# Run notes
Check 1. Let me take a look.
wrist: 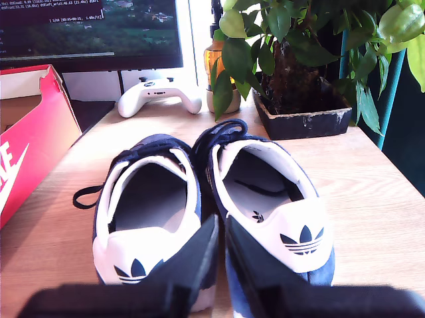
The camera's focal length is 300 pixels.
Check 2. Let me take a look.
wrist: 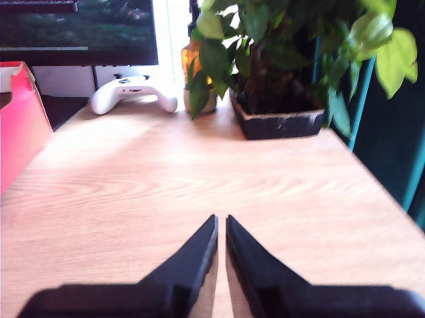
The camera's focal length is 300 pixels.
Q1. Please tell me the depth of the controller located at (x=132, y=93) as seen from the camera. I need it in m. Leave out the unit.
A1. 0.565

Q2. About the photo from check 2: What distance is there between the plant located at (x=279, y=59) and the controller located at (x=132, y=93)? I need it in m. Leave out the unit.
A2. 0.282

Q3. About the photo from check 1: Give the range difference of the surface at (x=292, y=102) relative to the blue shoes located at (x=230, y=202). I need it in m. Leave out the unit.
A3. 0.272

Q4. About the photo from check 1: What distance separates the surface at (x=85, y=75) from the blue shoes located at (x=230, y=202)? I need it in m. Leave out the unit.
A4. 0.506

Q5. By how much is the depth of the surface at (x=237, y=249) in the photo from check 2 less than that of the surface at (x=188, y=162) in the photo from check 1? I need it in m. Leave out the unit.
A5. 0.160

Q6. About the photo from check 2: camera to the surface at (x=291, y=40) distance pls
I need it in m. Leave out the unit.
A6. 0.425

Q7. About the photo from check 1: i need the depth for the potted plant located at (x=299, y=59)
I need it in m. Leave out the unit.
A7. 0.418

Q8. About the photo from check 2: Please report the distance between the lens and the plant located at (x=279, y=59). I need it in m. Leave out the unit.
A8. 0.424

